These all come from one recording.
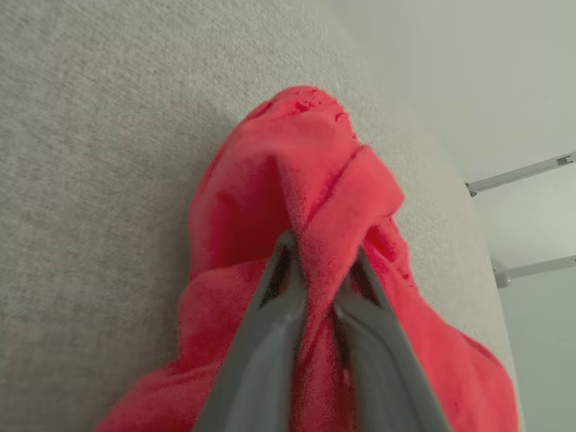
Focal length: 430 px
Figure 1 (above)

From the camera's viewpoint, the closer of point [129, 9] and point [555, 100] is point [129, 9].
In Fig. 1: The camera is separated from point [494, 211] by 1.338m.
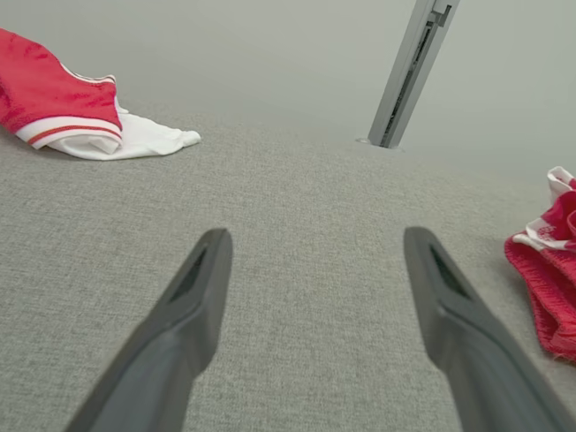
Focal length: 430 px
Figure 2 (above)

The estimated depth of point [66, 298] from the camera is 0.216m.
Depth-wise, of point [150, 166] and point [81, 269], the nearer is point [81, 269].
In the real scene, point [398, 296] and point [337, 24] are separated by 0.598m, point to point.
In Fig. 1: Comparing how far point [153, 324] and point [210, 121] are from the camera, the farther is point [210, 121].
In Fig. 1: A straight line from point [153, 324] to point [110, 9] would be 0.106m long.
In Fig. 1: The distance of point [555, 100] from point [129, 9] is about 1.007m.
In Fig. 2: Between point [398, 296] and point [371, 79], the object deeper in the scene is point [371, 79].
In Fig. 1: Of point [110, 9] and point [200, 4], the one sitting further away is point [200, 4].
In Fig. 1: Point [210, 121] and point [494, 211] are 1.353m apart.
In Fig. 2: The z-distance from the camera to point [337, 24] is 0.726m.
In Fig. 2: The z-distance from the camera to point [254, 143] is 0.403m.
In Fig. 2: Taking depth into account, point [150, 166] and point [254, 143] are 0.108m apart.
